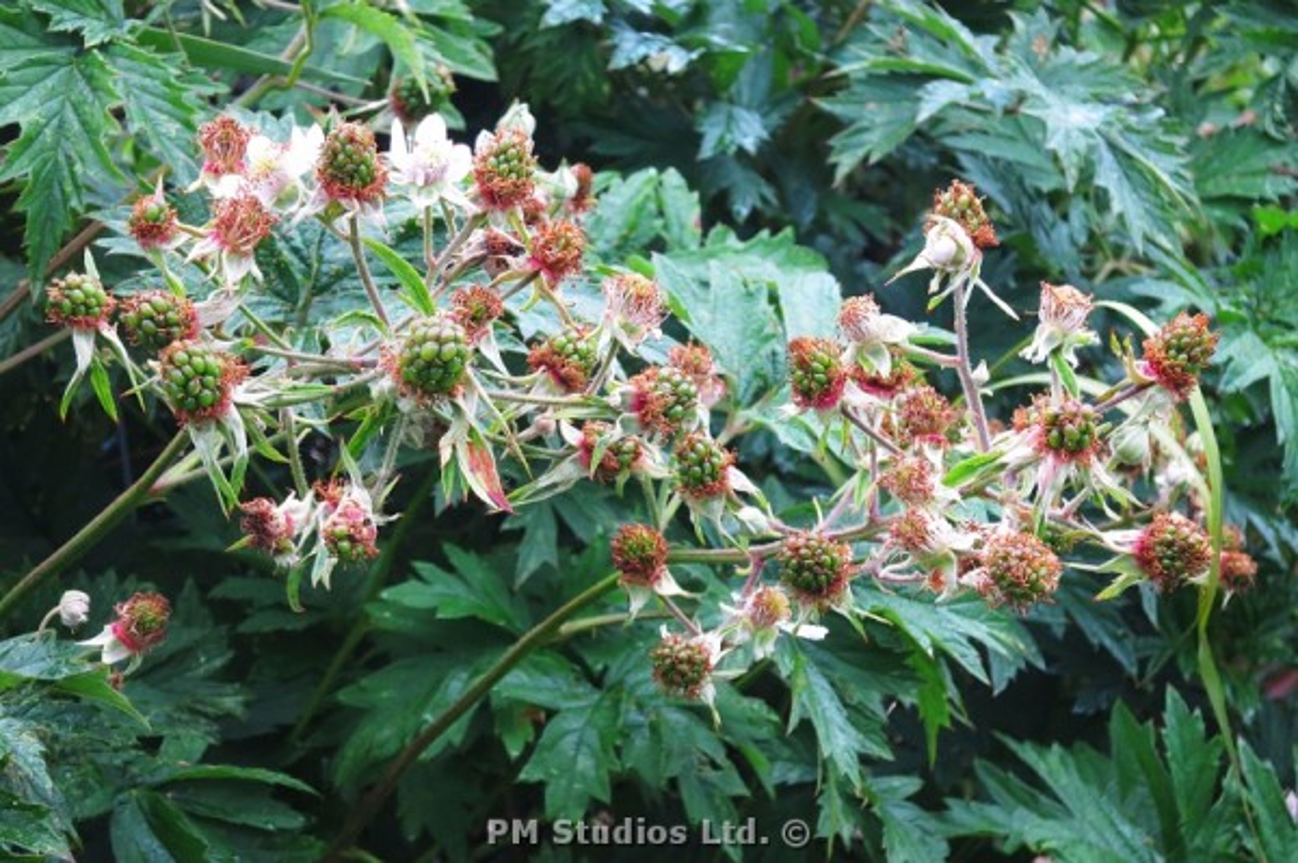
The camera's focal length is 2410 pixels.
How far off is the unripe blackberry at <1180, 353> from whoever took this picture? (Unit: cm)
48.2 cm from the camera.
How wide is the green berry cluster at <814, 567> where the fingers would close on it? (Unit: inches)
0.6 in wide.
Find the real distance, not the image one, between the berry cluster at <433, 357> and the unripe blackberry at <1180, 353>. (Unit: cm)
My estimate is 15.0 cm.
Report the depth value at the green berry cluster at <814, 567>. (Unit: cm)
I'd say 47.9 cm.
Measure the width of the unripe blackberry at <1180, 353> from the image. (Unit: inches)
My estimate is 0.5 in.
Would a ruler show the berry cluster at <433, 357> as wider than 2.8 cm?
No.
